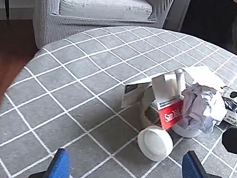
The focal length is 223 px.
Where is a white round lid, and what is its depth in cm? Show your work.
Location: (155, 144)
Opposite edges: (142, 130), (167, 155)
Size in the image = √((167 − 142)² + (155 − 130)²) = 35 px
Real size ≈ 3.1 cm
Distance from the camera = focal length × real size ÷ size in the image = 223 × 3.1 ÷ 35 = 19.8 cm
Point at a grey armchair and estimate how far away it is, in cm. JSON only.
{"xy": [104, 7], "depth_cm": 98.8}
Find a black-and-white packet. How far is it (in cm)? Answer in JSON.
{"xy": [234, 103], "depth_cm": 24.1}
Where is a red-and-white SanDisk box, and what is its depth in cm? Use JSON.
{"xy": [169, 111], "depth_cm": 19.4}
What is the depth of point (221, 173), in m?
0.19
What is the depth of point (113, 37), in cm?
35.2
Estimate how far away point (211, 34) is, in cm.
162.4
